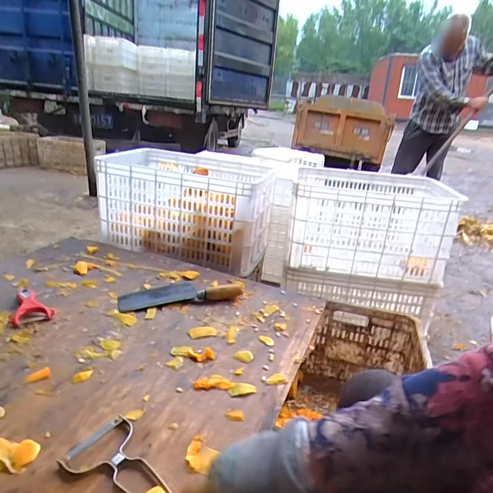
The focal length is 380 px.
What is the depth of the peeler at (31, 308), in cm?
78.2
